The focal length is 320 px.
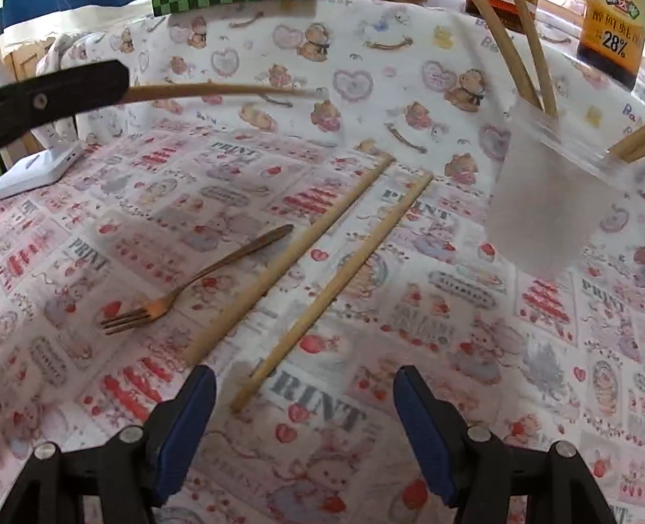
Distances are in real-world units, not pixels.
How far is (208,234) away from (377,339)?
0.123m

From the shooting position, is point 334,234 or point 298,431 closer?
point 298,431

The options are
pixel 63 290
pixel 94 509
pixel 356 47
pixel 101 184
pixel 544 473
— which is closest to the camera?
pixel 544 473

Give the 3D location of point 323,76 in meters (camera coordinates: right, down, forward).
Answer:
(0.003, -0.165, 0.252)

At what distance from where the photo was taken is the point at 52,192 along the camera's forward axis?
0.249 meters

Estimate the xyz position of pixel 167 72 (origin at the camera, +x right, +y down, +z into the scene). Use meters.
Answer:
(-0.176, -0.227, 0.298)

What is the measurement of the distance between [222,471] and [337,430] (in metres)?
0.049

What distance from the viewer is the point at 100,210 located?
8.49 inches

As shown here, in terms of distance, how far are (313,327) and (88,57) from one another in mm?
518

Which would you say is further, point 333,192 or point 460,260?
point 333,192

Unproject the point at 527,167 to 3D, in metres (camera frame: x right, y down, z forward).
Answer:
(0.122, -0.058, 0.157)

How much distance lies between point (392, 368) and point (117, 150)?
14.16 inches

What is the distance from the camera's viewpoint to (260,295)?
0.164 meters

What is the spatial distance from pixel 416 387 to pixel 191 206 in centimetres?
19.4

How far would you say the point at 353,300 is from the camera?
16.6 cm

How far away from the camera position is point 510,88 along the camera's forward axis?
7.49 inches

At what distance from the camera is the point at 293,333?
150 mm

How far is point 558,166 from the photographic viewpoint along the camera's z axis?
135 millimetres

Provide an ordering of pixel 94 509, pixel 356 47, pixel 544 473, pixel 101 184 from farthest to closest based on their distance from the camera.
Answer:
pixel 101 184 > pixel 356 47 > pixel 94 509 > pixel 544 473

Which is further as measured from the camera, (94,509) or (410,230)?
(410,230)

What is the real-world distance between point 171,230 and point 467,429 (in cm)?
20.0

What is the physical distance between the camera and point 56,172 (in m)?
0.264

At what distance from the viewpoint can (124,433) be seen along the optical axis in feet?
0.210
